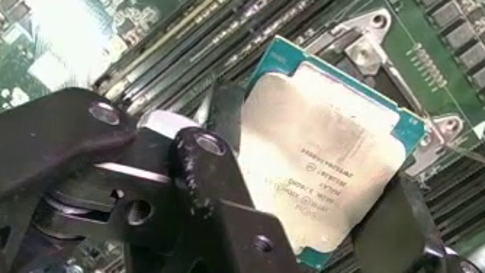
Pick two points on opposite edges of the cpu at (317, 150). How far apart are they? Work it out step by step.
Physical span ~ 4.3 cm
Endpoints: (249, 90), (375, 200)
Span in pixels = sqrt((375 - 249)**2 + (200 - 90)**2) = 167 px
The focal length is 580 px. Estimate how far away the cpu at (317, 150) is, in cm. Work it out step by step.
Depth = focal length * physical span / span in pixels = 580 * 4.3 / 167 = 14.9 cm
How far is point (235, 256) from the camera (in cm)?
8.0
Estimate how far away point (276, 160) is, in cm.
14.3
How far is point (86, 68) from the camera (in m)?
0.233
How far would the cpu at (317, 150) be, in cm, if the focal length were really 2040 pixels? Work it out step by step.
Depth = focal length * physical span / span in pixels = 2040 * 4.3 / 167 = 52.5 cm
